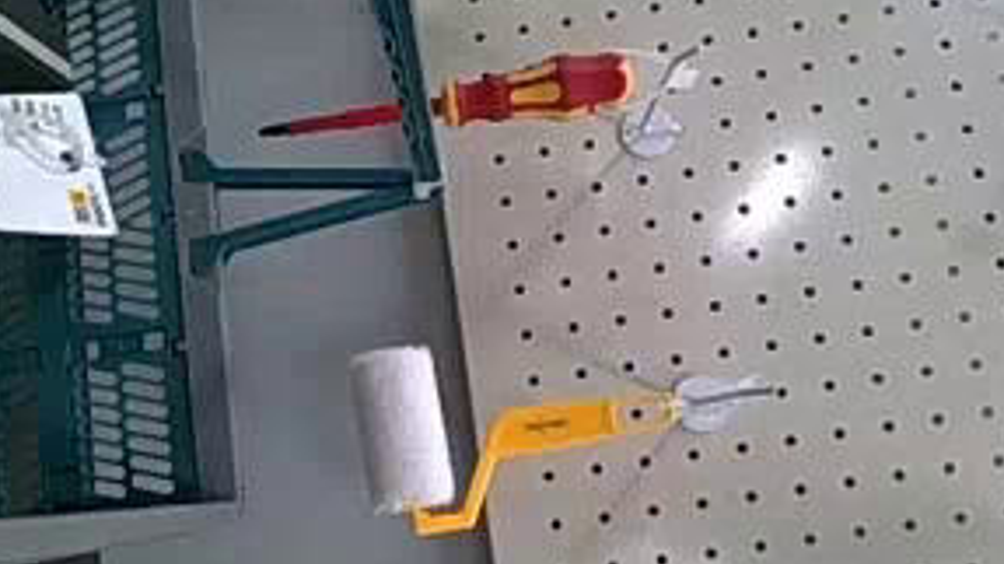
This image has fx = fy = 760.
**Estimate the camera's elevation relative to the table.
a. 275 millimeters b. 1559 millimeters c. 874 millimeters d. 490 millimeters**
d

